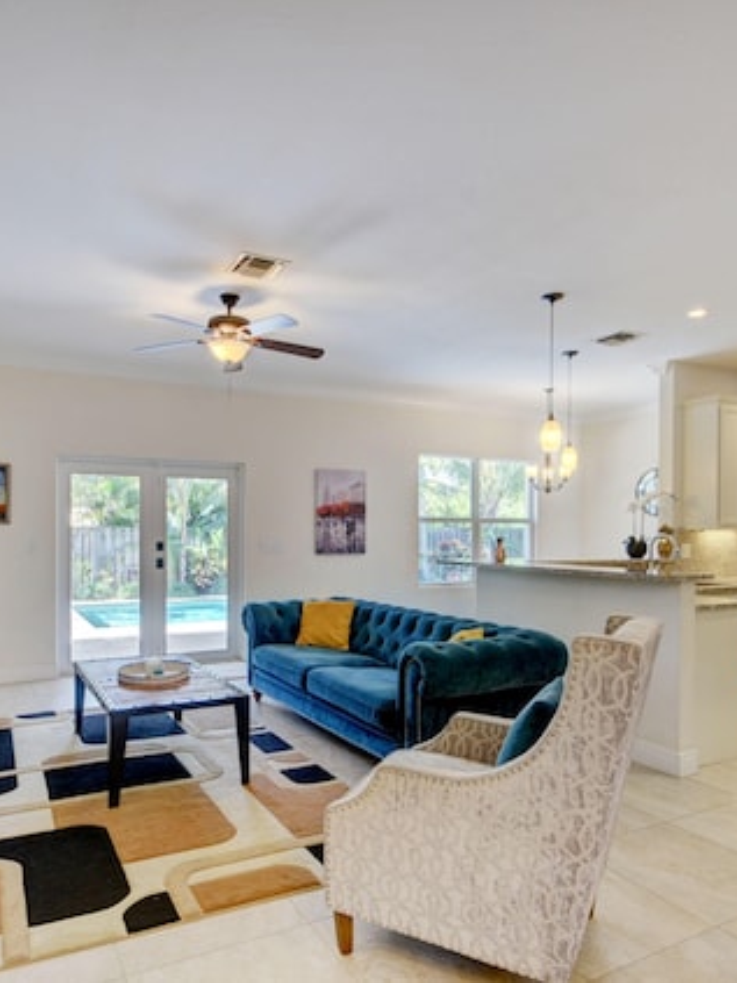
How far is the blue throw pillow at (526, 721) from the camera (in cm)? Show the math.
Edge pixels: (564, 681), (496, 763)
Physical span ~ 31.9 cm
Apparent span = sqrt((564 - 496)**2 + (763 - 681)**2) = 107 px
Focal length ~ 690 px
Distance from the camera = focal length * physical span / apparent span = 690 * 31.9 / 107 = 205.7 cm
